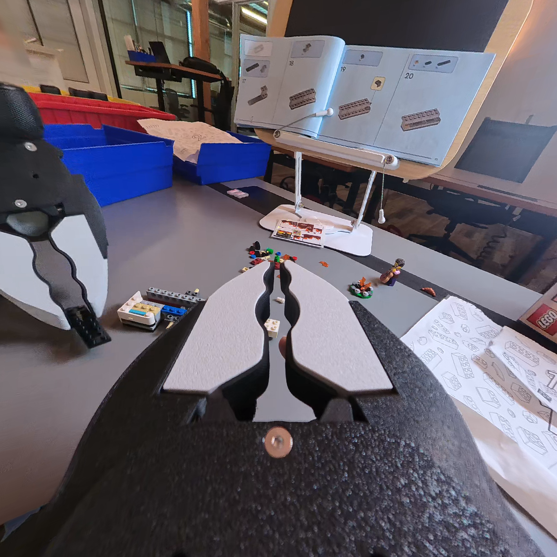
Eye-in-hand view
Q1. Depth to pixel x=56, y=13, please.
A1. 191.2 inches, roughly.

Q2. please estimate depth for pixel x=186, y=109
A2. Roughly 196.4 inches.

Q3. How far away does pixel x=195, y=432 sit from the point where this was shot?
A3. Depth: 2.0 inches.

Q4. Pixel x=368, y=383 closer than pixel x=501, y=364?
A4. Yes

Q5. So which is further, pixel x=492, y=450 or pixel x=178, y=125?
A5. Pixel x=178, y=125 is the more distant one.

